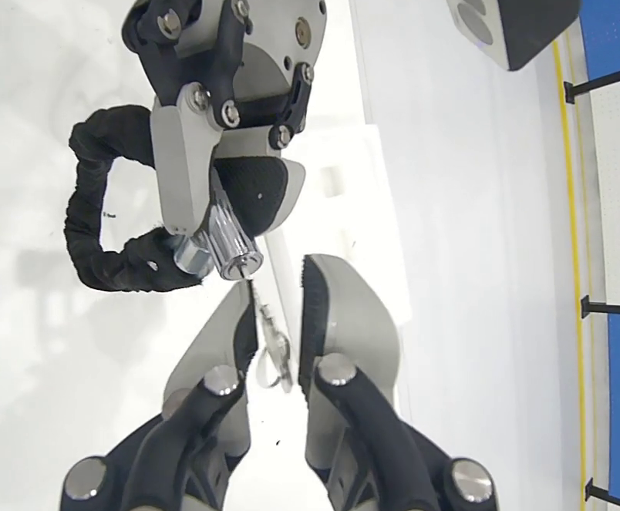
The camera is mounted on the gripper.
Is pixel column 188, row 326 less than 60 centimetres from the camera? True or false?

True.

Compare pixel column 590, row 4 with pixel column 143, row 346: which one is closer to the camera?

Pixel column 143, row 346.

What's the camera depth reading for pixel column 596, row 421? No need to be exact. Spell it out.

Two hundred seventy centimetres.

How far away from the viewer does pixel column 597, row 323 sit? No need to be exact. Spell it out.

Two hundred sixty-one centimetres.

